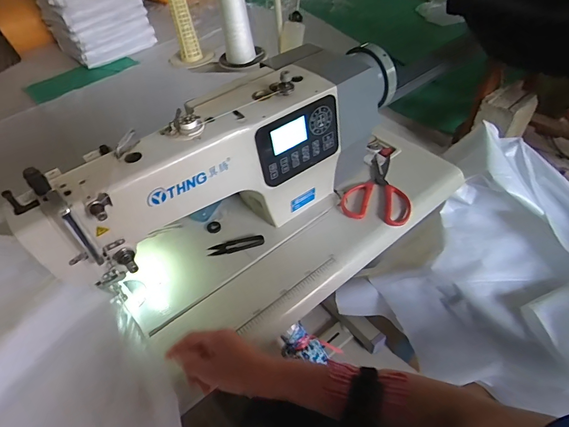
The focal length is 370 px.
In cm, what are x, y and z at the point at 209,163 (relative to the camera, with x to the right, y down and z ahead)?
(-10.0, -6.8, 49.8)

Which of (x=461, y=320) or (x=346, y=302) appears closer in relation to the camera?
(x=461, y=320)

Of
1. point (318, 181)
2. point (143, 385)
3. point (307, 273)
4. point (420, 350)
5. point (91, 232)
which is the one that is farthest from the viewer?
point (420, 350)

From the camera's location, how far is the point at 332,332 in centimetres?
130.1

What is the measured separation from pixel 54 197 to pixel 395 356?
3.708 feet

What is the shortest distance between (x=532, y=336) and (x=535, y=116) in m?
1.270

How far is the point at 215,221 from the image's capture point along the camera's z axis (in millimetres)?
692

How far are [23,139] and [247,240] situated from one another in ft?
7.637

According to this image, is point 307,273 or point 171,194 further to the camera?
point 307,273

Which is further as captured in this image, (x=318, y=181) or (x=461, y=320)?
(x=461, y=320)

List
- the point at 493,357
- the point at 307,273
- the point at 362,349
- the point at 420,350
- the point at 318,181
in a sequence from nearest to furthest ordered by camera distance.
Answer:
the point at 307,273 < the point at 318,181 < the point at 493,357 < the point at 420,350 < the point at 362,349

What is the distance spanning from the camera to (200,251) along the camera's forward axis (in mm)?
648

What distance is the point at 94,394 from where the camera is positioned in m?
0.476

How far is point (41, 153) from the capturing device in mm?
2356

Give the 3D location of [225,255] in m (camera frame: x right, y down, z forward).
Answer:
(-0.102, 0.073, 0.638)

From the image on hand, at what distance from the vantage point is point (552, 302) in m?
0.711

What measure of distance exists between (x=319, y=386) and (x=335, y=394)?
2.0 cm

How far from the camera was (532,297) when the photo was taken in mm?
727

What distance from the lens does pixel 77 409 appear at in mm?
455

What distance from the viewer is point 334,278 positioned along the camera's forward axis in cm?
59.7

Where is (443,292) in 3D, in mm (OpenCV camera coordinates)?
(359, 178, 837)

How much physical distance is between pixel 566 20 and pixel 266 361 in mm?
1269

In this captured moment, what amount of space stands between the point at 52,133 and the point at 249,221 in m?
2.220
